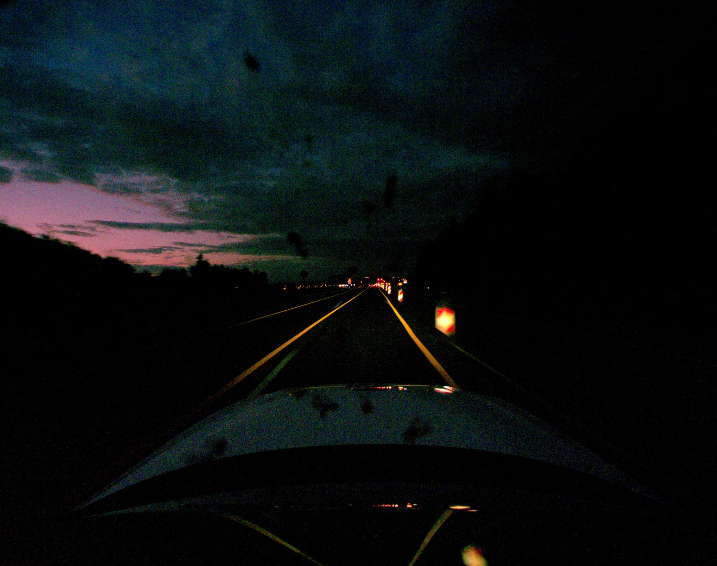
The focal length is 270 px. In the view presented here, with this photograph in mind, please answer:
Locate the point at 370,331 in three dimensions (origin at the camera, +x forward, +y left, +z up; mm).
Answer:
(8408, -226, -1557)

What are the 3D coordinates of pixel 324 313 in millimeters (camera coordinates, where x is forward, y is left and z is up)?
(13606, 1954, -1627)

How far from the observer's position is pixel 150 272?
137 ft

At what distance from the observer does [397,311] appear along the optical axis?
563 inches

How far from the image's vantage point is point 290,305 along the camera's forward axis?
61.7 feet

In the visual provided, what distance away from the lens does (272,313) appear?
46.0ft

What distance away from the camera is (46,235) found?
45.1 m

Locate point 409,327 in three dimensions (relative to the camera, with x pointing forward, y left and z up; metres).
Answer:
(9.07, -1.55, -1.53)

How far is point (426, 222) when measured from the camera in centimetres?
751

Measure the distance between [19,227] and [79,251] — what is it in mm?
8591

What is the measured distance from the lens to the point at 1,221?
39722mm

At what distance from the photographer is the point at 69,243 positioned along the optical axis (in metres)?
46.6

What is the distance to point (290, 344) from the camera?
672cm

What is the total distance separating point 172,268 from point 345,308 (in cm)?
4436
